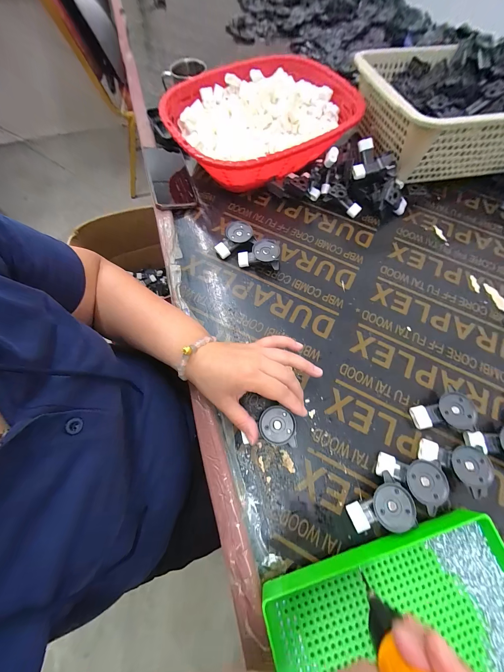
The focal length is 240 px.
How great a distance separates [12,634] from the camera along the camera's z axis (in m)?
0.133

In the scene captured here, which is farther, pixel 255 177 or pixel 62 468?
pixel 255 177

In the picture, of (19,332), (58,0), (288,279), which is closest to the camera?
(19,332)

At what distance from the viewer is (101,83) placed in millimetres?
1079

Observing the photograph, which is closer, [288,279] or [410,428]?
[410,428]

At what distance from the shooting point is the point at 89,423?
8.09 inches

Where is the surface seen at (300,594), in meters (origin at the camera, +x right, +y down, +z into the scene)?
(0.050, 0.263, 0.248)

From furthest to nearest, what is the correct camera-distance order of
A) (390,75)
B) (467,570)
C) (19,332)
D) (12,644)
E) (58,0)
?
(58,0) → (390,75) → (467,570) → (19,332) → (12,644)

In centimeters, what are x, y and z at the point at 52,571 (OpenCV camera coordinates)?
(-12.5, 14.7, 15.3)

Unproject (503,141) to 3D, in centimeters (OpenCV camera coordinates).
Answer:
(41.7, -32.2, 40.5)

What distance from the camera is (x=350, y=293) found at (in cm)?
39.6

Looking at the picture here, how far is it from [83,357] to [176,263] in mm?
230

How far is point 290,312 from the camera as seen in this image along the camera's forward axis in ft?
1.253

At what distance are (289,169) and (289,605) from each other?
2.035 ft

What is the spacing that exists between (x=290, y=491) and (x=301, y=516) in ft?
0.088

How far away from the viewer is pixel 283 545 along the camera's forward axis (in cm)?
27.2

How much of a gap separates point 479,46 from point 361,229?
1.421 ft

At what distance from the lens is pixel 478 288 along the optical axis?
404mm

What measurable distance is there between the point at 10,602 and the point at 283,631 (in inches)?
9.34

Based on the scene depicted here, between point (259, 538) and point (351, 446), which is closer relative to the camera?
point (259, 538)

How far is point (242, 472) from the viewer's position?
0.983 ft

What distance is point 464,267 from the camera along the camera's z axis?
1.371ft

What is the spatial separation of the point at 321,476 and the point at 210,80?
0.731m
